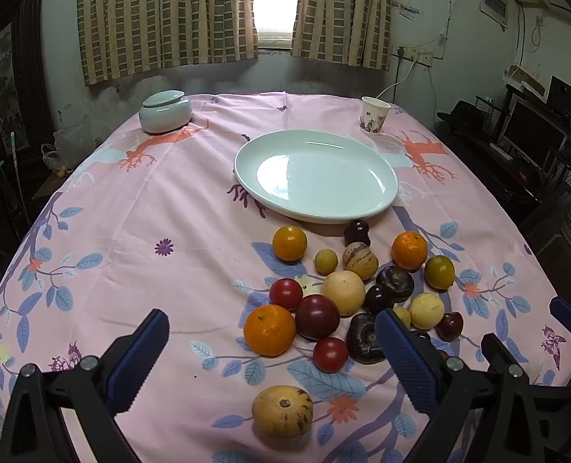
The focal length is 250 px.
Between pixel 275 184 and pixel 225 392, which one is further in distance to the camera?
pixel 275 184

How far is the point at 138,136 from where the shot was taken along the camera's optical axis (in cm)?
51.3

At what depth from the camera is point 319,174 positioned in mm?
405

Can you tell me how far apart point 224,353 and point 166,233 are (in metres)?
0.176

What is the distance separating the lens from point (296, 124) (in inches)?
22.15

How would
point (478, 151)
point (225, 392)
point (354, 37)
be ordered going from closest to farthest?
point (225, 392)
point (354, 37)
point (478, 151)

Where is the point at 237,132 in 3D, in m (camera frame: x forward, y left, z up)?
(0.514, 0.102, 0.217)

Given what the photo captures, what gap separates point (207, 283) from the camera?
25.4cm

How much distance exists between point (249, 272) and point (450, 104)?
1571mm

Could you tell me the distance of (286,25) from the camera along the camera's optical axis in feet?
3.005

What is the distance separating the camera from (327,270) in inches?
10.46

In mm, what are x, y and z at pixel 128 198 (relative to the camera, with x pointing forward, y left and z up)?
(345, 248, 55)

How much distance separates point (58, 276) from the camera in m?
0.227

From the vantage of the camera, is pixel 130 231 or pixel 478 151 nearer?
pixel 130 231

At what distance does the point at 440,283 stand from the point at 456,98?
1.480 metres

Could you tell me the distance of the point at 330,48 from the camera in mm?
866

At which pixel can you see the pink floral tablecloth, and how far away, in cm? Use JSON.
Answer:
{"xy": [156, 208], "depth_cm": 33.1}

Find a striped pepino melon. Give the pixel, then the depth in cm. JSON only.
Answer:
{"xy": [282, 411], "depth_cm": 14.4}

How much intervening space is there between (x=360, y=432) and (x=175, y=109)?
0.656 meters
